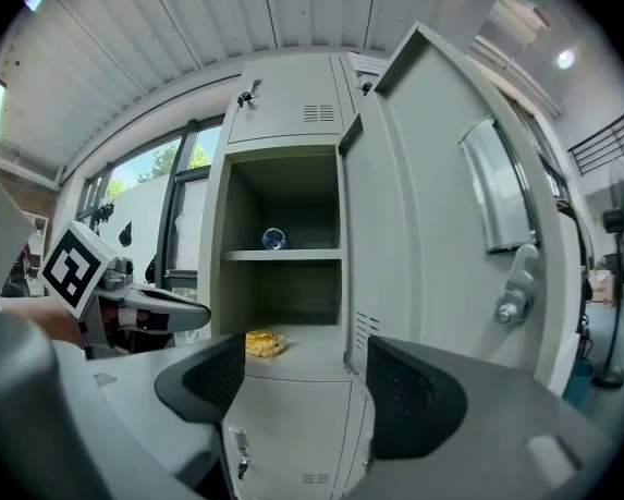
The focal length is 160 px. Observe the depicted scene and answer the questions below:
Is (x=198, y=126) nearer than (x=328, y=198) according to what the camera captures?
No

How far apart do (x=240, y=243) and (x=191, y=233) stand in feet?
3.033

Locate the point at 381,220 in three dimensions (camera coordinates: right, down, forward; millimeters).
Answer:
(80, -34, 180)

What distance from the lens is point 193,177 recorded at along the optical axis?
1076mm

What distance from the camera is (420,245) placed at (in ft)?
0.447

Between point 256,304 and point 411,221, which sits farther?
point 256,304

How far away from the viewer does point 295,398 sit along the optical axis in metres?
0.233

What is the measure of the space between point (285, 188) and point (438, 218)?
473mm

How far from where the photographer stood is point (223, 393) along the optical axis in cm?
5.7

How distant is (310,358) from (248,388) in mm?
131

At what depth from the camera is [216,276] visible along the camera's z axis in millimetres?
285

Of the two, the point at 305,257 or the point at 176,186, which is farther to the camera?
the point at 176,186

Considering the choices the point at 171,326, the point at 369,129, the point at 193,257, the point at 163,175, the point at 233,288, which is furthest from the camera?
the point at 163,175

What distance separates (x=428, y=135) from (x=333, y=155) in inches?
9.16

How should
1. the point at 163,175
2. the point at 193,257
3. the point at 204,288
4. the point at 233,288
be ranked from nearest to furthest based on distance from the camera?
the point at 204,288, the point at 233,288, the point at 193,257, the point at 163,175

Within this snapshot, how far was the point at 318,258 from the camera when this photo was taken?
1.072 ft

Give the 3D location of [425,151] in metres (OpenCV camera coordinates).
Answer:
(0.107, -0.093, 0.126)

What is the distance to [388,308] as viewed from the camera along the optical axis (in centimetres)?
16.1

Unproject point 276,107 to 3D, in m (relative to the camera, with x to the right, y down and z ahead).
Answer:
(-0.082, -0.343, 0.320)

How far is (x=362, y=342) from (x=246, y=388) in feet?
0.754

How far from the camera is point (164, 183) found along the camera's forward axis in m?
1.138

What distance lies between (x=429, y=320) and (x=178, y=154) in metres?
1.851

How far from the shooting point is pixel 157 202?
1113 millimetres
